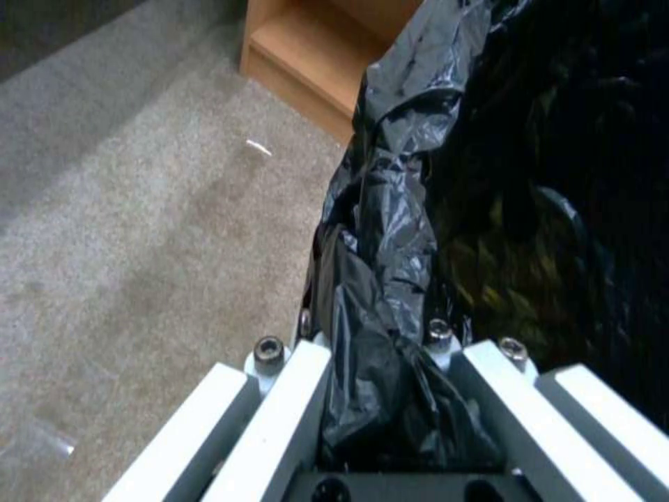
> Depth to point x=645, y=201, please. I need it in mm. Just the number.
185
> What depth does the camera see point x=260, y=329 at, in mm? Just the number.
460
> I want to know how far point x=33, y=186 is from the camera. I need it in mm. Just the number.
435
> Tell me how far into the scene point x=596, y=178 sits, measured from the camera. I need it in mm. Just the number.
195
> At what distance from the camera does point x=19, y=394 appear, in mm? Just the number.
335
